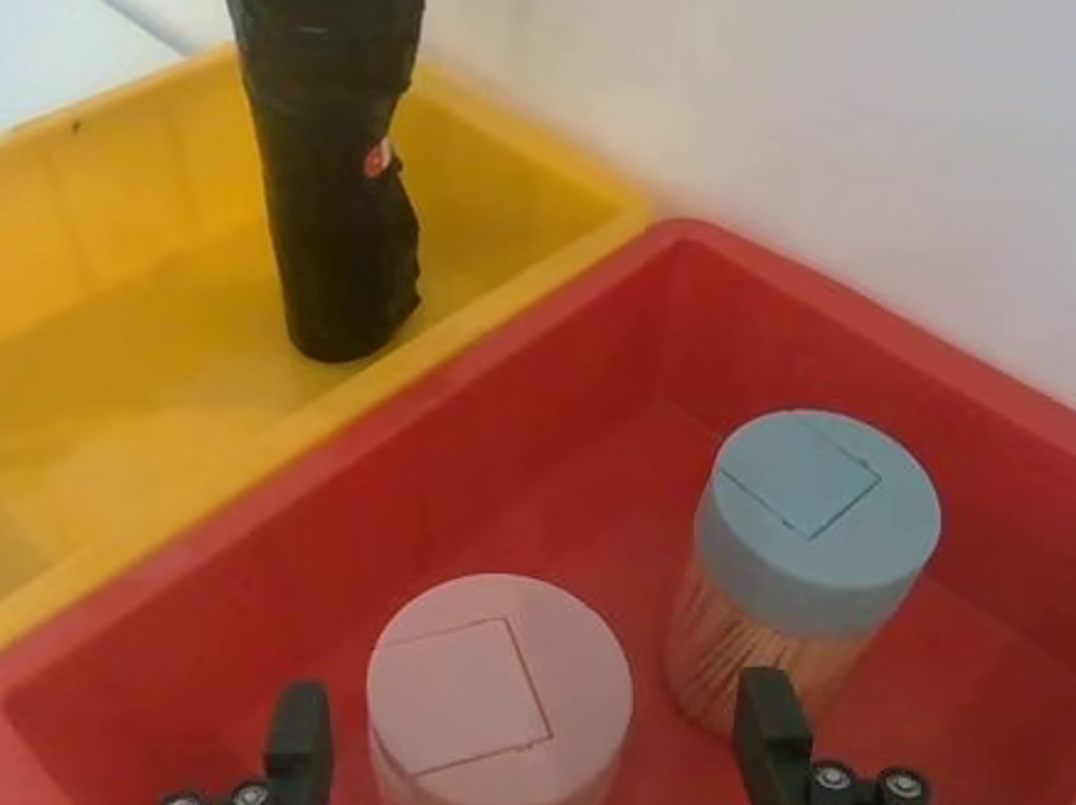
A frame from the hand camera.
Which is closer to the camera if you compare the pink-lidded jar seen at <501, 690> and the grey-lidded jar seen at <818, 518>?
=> The pink-lidded jar
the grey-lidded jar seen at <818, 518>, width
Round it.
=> 4 cm
